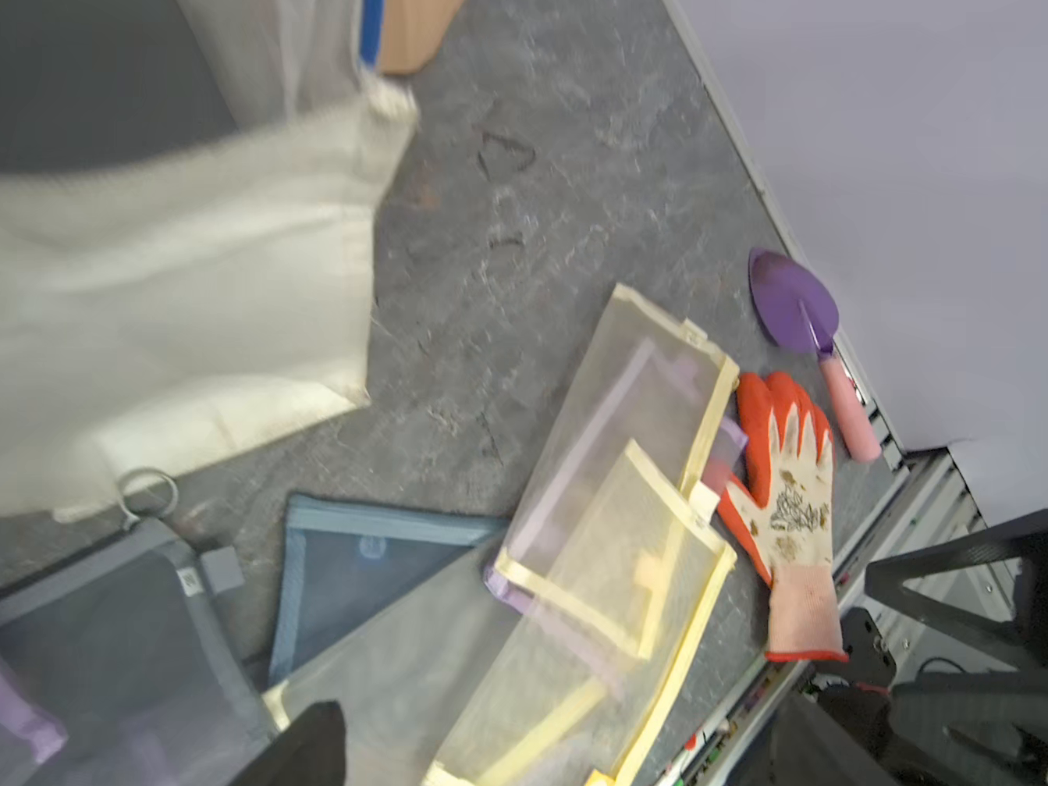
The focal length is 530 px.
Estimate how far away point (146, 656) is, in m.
0.25
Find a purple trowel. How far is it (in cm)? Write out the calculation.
Pixel: (793, 301)
Endpoints: (760, 249), (873, 434)
Span in pixels = √((873 - 760)² + (434 - 249)²) = 217 px
Physical span ≈ 18.7 cm
Distance = focal length × physical span / span in pixels = 530 × 18.7 / 217 = 45.7 cm
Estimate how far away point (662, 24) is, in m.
0.48
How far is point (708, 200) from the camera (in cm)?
47.1
